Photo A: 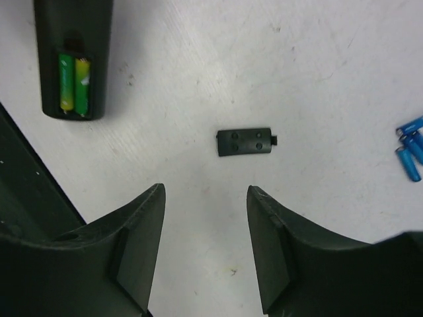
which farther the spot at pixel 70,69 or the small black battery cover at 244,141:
The small black battery cover at 244,141.
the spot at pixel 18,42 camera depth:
9.3 in.
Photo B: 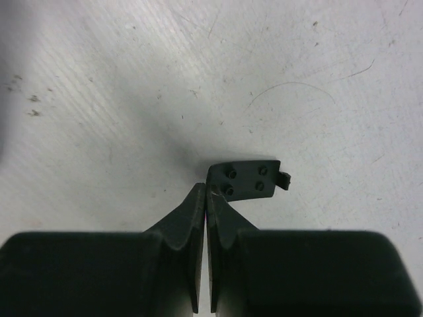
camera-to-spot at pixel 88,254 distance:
1.3 in.
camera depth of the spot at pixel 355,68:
6.5 in.
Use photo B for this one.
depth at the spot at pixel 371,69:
6.6 in.
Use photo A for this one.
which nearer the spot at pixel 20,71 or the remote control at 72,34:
The remote control at 72,34.
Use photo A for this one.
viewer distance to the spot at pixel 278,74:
10.3 in.
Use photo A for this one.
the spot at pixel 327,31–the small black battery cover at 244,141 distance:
5.4 in.
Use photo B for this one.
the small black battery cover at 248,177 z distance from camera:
6.6 in.
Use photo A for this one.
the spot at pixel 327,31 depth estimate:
10.1 in.
